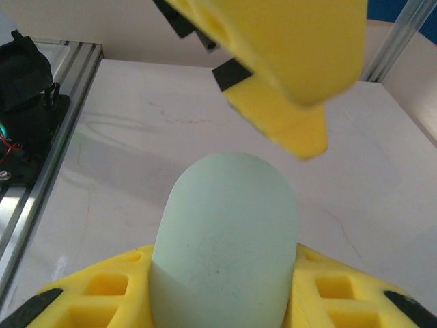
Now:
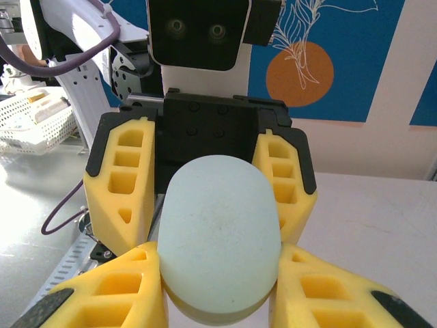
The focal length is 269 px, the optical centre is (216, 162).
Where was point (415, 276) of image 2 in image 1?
[355, 169]
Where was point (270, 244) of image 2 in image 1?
moved
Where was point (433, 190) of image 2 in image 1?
[369, 91]
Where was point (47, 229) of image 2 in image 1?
out of view
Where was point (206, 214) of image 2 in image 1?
moved
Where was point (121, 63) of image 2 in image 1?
out of view
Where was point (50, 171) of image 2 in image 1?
out of view
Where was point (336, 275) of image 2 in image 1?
on the gripper
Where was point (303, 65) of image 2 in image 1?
out of view
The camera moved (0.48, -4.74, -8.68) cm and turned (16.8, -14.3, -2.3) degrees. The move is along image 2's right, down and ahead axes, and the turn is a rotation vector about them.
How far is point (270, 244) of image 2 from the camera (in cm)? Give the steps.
Match in image 1: it moved, so can't triangulate
Depth ≈ 8.2 cm
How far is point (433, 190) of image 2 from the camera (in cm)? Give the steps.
Match in image 1: (369, 91)
Lens distortion: small
Without the rotation = (369, 91) rotated by (-16.8, 14.3, 2.3) degrees = (469, 175)
Disparity in x = 469 − 433 = 36 px
Pixels from centre = 469 − 216 = 253 px
Depth = (focal length × move right − pixels from centre × move ahead) ÷ disparity = (269 × 0.48 − 253 × (-8.68)) ÷ 36 = (129.12 − (-2196.04)) ÷ 36 = 2325.16 ÷ 36 = 64.6 cm
